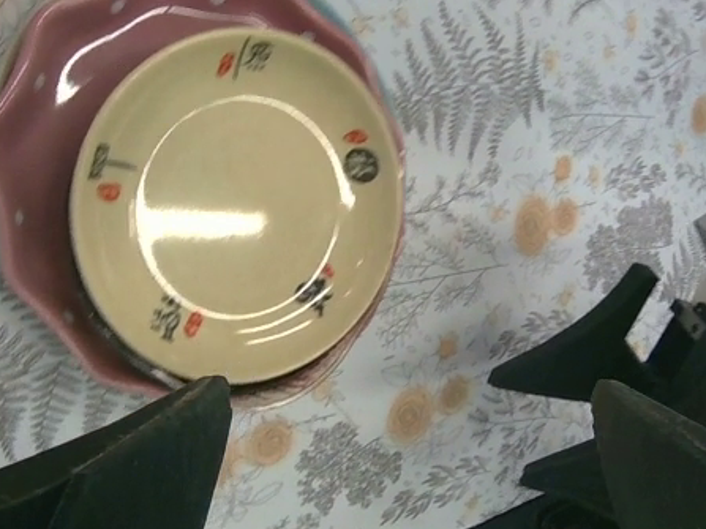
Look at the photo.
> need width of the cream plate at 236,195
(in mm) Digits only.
150
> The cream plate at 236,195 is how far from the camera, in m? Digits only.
0.265
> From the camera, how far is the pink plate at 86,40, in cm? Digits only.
23.4
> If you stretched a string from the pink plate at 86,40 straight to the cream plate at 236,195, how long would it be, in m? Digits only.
0.079
